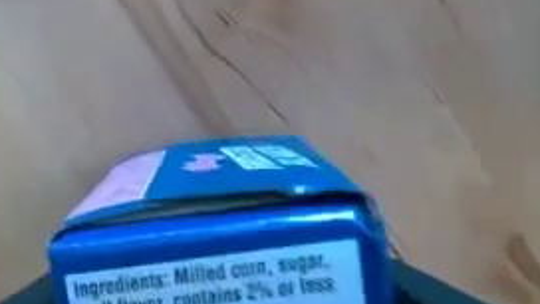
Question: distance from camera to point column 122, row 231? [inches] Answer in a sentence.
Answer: That's 3in.

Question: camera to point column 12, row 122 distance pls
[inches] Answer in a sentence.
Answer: Its depth is about 6in.

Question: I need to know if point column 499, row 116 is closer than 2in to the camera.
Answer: no

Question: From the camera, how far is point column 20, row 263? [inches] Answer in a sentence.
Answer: It's roughly 6in from the lens.

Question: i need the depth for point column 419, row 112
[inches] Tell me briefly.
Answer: 6in, roughly.

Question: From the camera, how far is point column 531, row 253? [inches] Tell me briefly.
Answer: 6in.

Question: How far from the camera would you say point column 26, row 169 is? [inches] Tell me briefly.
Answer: Close to 6in.

